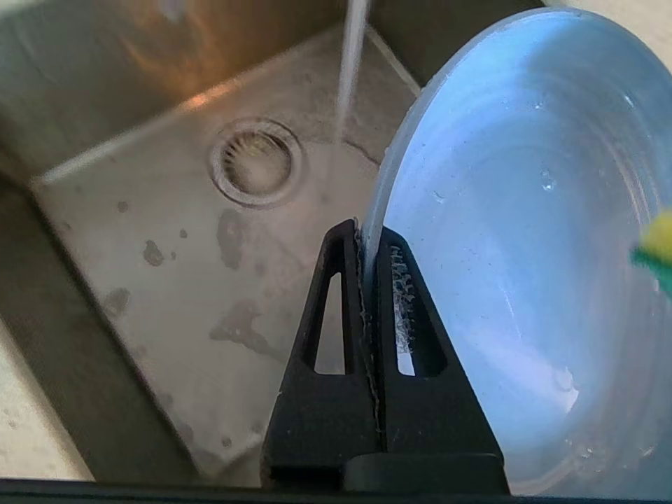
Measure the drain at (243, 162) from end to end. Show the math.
Physical size ≈ 11.2 cm
Edges: (210, 162), (302, 162)
Apparent size = 302 − 210 = 92 px
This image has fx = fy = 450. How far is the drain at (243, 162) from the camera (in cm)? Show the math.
Depth = focal length × physical size / apparent size = 450 × 11.2 / 92 = 54.8 cm
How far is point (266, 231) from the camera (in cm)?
53.1
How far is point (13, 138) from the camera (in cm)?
43.8
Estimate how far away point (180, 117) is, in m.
0.551
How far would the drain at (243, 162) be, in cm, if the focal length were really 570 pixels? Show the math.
Depth = focal length × physical size / apparent size = 570 × 11.2 / 92 = 69.4 cm
